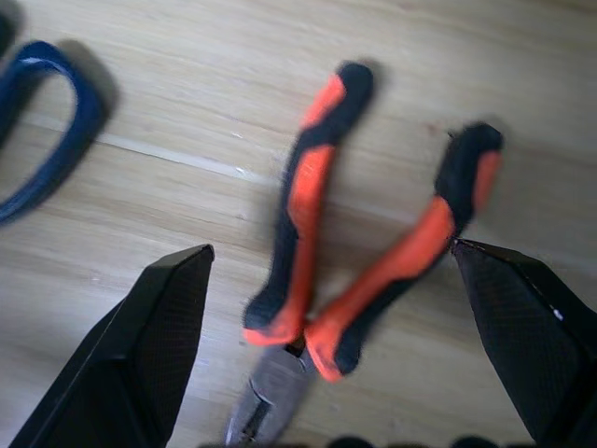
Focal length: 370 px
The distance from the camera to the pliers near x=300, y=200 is 0.116m.
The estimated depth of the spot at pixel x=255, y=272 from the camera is 0.130m.
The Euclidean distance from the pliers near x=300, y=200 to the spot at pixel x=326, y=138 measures 0.022m.
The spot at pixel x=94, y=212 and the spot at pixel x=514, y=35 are 0.163m apart.
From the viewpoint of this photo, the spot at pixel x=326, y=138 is 0.118m away.
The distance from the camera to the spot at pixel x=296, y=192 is 0.117m.
